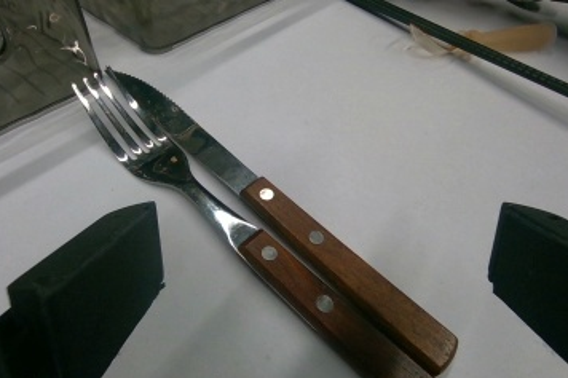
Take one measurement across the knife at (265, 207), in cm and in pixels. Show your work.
Real size ≈ 18.3 cm
Endpoints: (127, 92), (451, 361)
Apparent size = √((451 - 127)² + (361 - 92)²) = 421 px
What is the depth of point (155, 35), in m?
0.193
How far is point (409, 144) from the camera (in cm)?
18.7
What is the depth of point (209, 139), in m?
0.163
